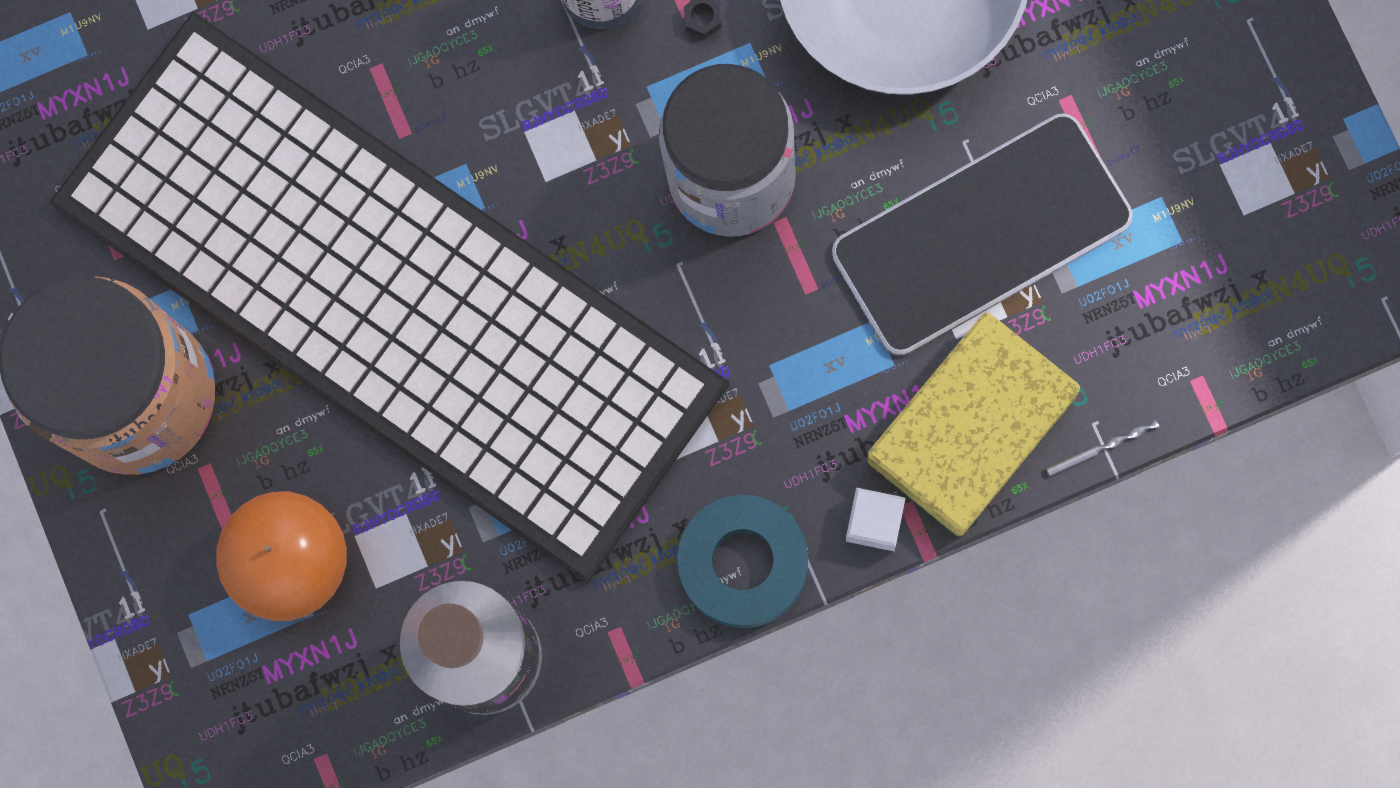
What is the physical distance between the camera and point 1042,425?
4.817ft

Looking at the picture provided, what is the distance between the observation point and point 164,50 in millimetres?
1543

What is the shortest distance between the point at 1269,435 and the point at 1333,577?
4.70 inches

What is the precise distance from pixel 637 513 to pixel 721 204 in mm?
174

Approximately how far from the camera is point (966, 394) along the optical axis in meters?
1.47

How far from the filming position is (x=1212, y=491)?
86.29 inches

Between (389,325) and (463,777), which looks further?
(463,777)

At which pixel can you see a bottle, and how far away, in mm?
[470,648], 1350 mm

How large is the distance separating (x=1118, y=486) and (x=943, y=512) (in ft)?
2.49

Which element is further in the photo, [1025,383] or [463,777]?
[463,777]

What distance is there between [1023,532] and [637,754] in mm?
343

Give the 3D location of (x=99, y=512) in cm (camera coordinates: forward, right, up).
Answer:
(151.5, -32.1, -6.3)

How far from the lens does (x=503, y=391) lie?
1.50 metres

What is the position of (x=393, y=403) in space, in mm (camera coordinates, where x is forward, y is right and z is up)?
(1501, -162, -5)

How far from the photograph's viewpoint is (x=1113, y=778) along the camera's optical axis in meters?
2.16

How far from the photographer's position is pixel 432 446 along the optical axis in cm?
149.6

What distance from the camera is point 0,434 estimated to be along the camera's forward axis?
88.18 inches

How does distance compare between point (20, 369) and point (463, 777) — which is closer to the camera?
point (20, 369)
